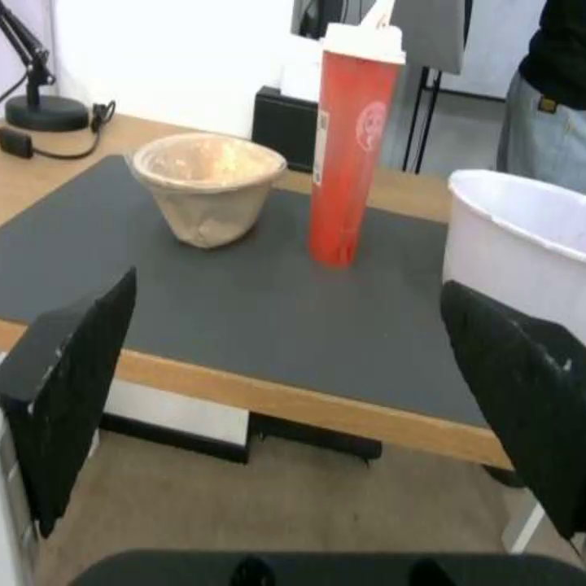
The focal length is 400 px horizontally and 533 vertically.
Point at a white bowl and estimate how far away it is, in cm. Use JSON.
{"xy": [551, 251], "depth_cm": 31.0}
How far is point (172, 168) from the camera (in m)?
0.466
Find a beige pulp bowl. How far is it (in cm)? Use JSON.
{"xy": [209, 200], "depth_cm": 38.4}
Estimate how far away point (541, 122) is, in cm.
117.6
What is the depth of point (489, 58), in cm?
257.5
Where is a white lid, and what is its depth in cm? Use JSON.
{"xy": [345, 39], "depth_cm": 36.1}
